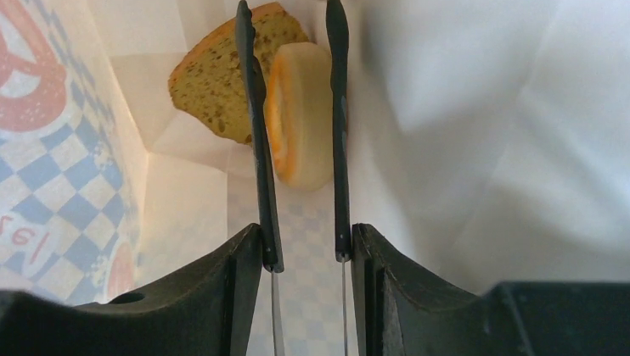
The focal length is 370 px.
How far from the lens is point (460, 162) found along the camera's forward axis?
5.14 inches

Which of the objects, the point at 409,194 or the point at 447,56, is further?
the point at 409,194

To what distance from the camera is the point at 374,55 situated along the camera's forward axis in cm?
18.9

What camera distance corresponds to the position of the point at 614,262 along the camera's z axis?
79 millimetres

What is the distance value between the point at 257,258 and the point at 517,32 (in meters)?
0.11

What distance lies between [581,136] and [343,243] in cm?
8.2

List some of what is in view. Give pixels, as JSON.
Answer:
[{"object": "brown slice", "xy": [212, 82]}, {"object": "pale bun", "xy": [301, 116]}]

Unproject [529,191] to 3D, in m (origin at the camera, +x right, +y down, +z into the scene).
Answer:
(0.060, 0.004, 0.101)

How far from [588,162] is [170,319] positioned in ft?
0.30

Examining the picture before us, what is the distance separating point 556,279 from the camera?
9.5 centimetres

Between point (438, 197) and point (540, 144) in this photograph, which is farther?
point (438, 197)

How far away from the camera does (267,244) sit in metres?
0.14

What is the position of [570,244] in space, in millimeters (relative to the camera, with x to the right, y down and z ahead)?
(65, 17, 90)

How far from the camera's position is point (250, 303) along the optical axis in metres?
0.12

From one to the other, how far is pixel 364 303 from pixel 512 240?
5.0 cm

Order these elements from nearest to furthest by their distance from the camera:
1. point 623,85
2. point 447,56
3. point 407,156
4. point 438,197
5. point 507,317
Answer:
point 507,317, point 623,85, point 447,56, point 438,197, point 407,156

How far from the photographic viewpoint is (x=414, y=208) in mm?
172

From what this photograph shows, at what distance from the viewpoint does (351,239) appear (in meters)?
0.14
